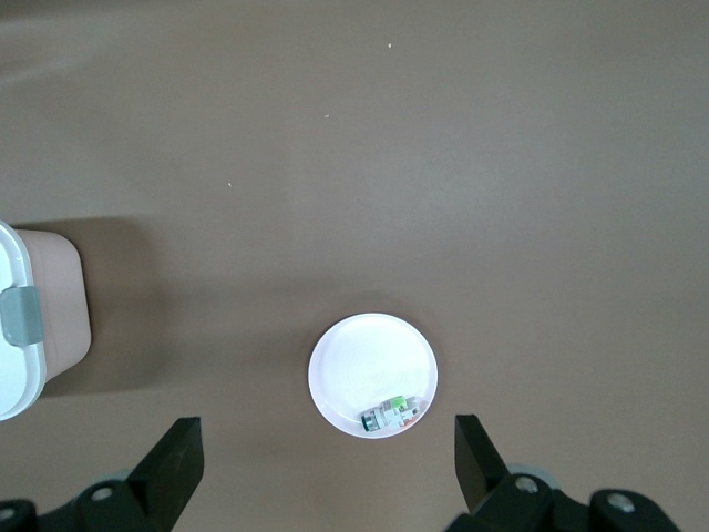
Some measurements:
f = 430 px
1. Can you tell if the spot at x=681, y=92 is more than 30 cm away from the camera? Answer yes or no.
Yes
2. Next, the distance between the spot at x=332, y=67 and the white plate at x=360, y=366. [cm] Just the number.
42.1
3. Please report the distance between the lens and the white plate at x=360, y=366. [cm] Just the number.
61.9
4. How far away does the spot at x=186, y=394 sit from the point where this was shot? [cm] Just the number.
63.5
5. Determine whether the spot at x=415, y=195 is positioned at a distance of less than 39 cm from the camera. Answer yes or no.
No
6. How much distance lies between the spot at x=681, y=92 and the spot at x=415, y=195, point to point? [cm] Just the number.
38.9
7. Need depth of the spot at x=58, y=77 from the camera. [cm] Just the number.
59.5
